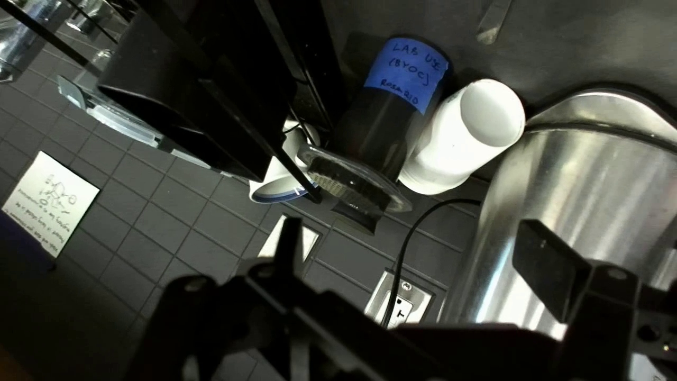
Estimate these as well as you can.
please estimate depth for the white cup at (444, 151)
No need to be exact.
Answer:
It's roughly 31 cm from the lens.
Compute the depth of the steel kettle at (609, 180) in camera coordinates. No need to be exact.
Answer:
Around 25 cm.
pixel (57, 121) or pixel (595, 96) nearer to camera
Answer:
Pixel (595, 96) is in front.
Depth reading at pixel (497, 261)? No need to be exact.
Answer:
The camera is 28 cm from pixel (497, 261).
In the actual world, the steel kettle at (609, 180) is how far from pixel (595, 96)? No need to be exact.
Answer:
About 5 cm.
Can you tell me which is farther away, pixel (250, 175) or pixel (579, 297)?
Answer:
I think pixel (250, 175).
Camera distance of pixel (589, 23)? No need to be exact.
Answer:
Its depth is about 21 cm.
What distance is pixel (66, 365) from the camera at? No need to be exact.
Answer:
I'd say 56 cm.
